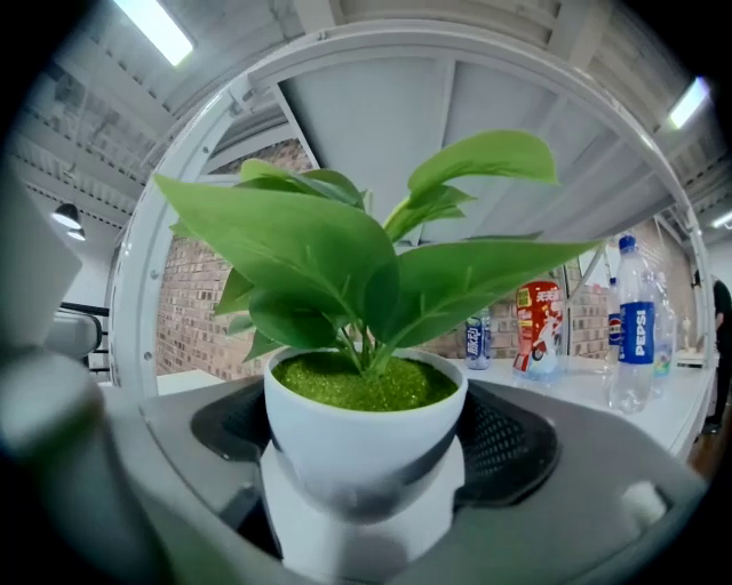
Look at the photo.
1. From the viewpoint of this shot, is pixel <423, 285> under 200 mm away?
Yes.
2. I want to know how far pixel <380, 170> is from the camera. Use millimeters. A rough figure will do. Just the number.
296
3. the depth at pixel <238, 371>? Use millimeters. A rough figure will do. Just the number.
710
